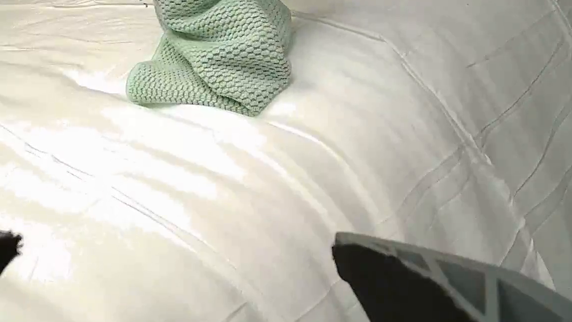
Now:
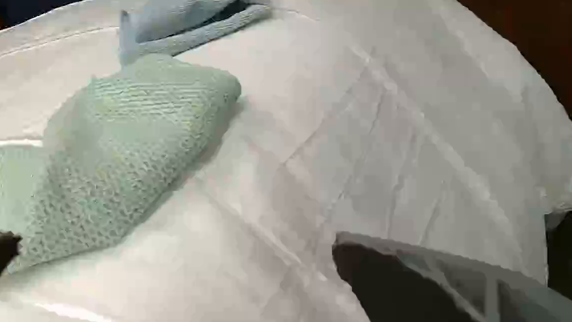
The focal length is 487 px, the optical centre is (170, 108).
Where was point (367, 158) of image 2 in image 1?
[539, 86]
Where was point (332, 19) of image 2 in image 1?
out of view
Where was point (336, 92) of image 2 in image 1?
[523, 23]
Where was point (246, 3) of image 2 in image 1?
out of view
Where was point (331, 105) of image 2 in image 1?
[517, 32]
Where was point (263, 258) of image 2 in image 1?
[444, 130]
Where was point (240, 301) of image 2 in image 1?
[421, 153]
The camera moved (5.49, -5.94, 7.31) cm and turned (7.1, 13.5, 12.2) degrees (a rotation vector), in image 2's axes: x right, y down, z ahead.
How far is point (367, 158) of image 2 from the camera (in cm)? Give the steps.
Match in image 1: (539, 86)
Lens distortion: too large to triangulate
Estimated depth ≈ 35.2 cm
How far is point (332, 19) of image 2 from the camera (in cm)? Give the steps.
Match in image 1: out of view, so can't triangulate
Estimated depth ≈ 44.9 cm
